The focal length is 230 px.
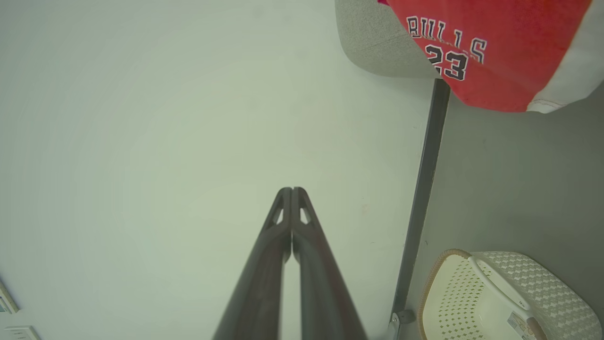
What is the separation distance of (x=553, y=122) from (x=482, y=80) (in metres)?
0.364

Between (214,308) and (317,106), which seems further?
(214,308)

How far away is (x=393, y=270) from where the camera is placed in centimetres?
85.7

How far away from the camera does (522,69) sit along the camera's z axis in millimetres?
143

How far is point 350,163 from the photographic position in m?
0.649

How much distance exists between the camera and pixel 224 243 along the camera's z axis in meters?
0.699

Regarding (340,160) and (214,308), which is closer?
(340,160)

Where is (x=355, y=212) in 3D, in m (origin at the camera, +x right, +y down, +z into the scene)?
(0.166, 0.081, 0.724)

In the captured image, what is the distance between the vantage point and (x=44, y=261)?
0.609 meters

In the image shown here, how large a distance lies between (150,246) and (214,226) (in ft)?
0.632

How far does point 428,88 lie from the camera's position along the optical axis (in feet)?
1.943

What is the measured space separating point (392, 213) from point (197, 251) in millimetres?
616

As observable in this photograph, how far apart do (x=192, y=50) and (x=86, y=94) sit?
0.802 feet

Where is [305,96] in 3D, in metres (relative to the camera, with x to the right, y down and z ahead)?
(0.009, -0.215, 0.553)

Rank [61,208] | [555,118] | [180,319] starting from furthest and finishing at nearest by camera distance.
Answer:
[180,319] → [61,208] → [555,118]

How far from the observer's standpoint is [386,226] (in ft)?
2.517

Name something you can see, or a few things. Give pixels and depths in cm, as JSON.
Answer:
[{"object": "basket", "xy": [500, 298], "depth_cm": 33.8}, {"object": "garment", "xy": [481, 52], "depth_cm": 14.6}]

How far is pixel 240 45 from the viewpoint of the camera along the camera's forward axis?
48.7 cm
